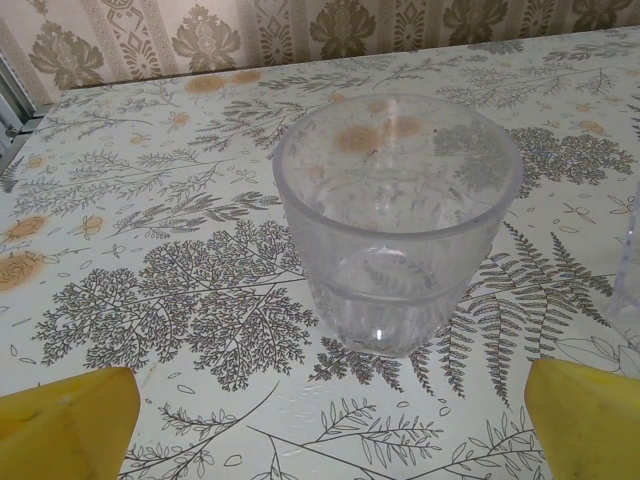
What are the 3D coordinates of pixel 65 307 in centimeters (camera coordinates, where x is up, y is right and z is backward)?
(-3.6, -13.9, -20.8)

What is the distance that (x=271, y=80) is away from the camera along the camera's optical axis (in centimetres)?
38.0

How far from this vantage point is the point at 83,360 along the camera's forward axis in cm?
18.6

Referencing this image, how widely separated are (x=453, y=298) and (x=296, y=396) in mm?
79

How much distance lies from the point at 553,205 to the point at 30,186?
36.3 centimetres

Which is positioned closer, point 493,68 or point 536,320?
point 536,320

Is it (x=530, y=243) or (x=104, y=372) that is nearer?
(x=104, y=372)

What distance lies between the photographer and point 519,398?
0.531ft

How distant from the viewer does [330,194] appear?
0.18m

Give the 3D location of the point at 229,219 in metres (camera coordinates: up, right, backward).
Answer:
(0.013, -0.060, -0.248)

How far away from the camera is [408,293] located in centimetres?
13.0

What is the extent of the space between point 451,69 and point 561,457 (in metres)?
0.37

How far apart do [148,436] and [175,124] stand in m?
0.26

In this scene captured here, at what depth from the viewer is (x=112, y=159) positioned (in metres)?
0.30

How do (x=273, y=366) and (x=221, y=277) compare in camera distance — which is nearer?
(x=273, y=366)

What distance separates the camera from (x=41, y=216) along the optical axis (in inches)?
10.28

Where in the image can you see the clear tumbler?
[399, 221]

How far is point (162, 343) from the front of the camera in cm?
19.0
